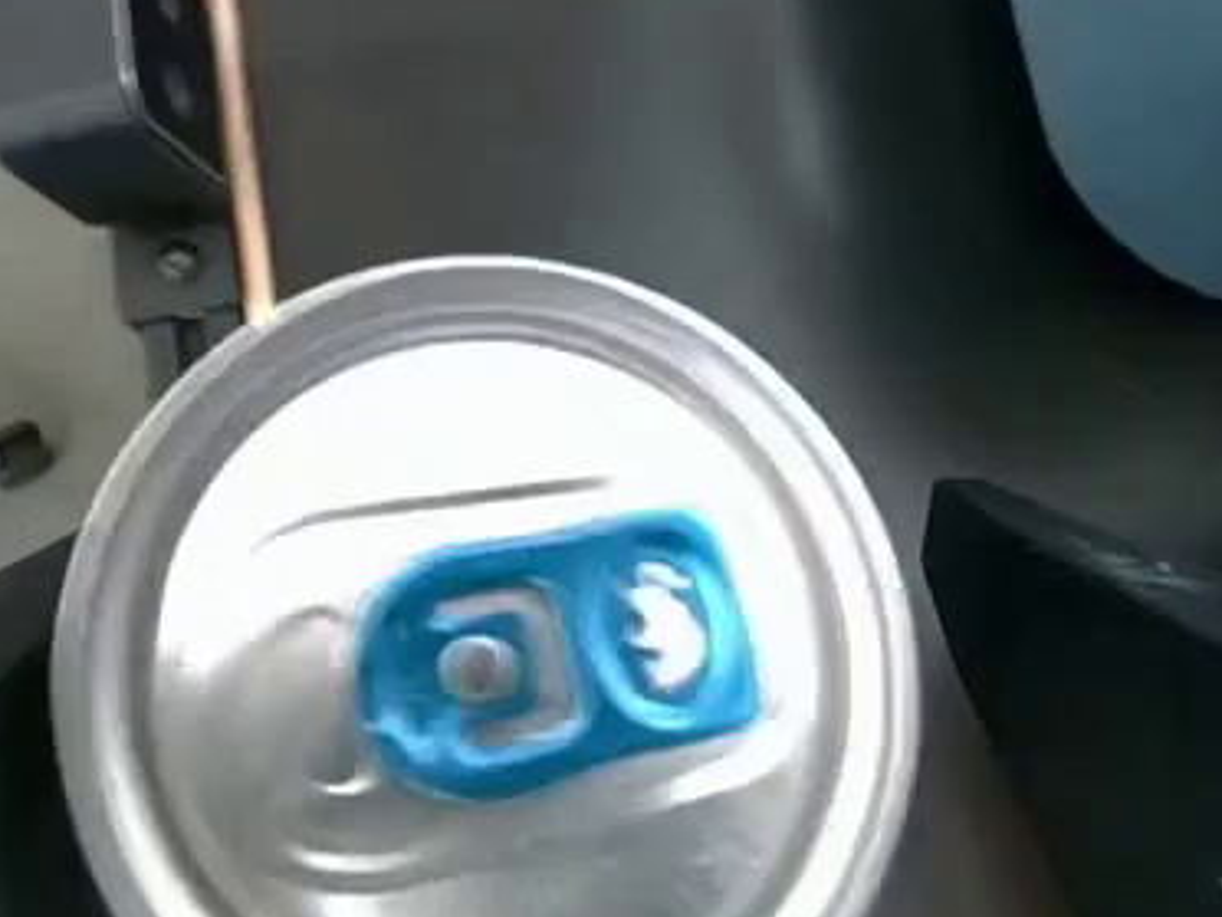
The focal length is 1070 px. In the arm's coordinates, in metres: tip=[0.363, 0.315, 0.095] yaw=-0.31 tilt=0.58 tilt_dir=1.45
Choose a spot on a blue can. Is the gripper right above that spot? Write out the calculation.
Blue can: at (487, 629)
Where the gripper would land: (576, 527)
Offset right in the picture ≈ -0.006 m
Offset up in the picture ≈ -0.008 m
Picture right, in the arm's axes = (cos(yaw), sin(yaw)) = (cos(-0.31), sin(-0.31)) = (0.952, -0.305)
Picture up, in the arm's axes = (-sin(yaw), cos(yaw)) = (0.305, 0.952)
Move = offset right × picture right + offset up × picture up = -0.006 × (0.952, -0.305) + (-0.008) × (0.305, 0.952) = (-0.008, -0.006) m
Goal = tip + move = (0.363, 0.315) + (-0.008, -0.006) = (0.355, 0.309) m
Distance to move = √((-0.008)² + (-0.006)²) = 0.010 m
Lined up (within 0.02 m)? 0.010 < 0.02, so yes
